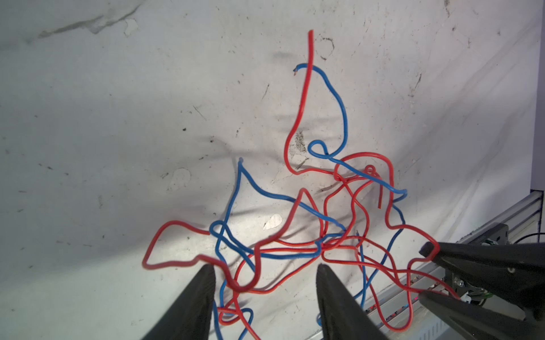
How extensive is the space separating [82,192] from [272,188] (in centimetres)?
12.6

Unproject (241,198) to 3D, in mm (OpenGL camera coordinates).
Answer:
(-21, -23, -156)

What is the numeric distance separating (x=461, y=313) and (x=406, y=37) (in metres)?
0.250

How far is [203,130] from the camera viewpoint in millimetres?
140

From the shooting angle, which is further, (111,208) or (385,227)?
(385,227)

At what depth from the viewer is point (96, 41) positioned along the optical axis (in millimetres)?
112

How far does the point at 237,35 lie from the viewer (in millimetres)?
144

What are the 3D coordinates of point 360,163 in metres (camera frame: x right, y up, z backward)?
(0.100, 0.004, -0.206)

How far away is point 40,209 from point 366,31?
28.8cm

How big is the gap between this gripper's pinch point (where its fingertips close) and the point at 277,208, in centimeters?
7.8

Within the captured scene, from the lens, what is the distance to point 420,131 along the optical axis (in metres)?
0.244

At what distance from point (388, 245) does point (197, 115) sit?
0.837ft

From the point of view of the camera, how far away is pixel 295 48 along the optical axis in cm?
16.4

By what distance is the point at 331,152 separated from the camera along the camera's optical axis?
18.9 centimetres

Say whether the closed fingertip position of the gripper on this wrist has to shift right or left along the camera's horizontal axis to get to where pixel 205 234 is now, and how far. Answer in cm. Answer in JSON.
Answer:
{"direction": "left", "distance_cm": 4.7}

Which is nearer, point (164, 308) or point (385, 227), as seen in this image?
point (164, 308)

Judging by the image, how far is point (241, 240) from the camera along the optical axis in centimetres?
15.8

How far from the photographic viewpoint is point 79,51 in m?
0.109

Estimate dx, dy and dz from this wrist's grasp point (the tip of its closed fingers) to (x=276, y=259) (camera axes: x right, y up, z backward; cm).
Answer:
(0.9, -2.7, -7.9)

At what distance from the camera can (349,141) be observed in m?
0.197

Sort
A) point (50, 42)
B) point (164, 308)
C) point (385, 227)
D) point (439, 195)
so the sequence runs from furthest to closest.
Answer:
point (439, 195) > point (385, 227) > point (164, 308) > point (50, 42)

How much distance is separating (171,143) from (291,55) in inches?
4.62

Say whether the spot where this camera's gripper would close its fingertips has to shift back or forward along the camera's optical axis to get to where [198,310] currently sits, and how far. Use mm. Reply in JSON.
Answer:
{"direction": "back", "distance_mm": 19}

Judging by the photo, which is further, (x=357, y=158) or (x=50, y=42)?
(x=357, y=158)

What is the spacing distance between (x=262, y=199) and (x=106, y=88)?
4.94 inches

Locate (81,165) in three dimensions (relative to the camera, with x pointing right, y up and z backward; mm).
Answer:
(-111, 1, -114)

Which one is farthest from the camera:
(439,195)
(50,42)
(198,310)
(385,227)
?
(439,195)
